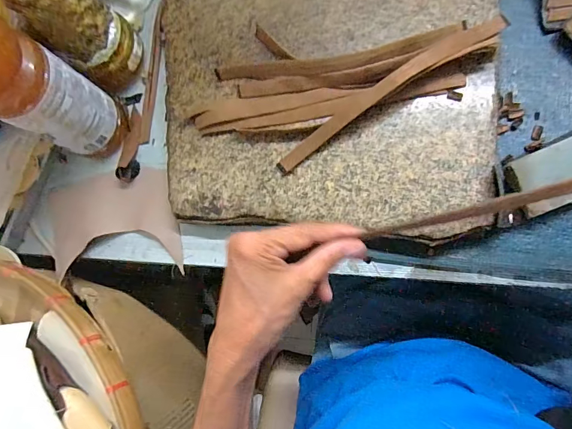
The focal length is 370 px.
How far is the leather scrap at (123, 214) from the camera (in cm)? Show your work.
Edge pixels: (51, 222), (177, 222)
Actual size ≈ 13.5 cm
Apparent size = 177 − 51 = 126 px
Depth = focal length × actual size / apparent size = 370 × 13.5 / 126 = 39.6 cm
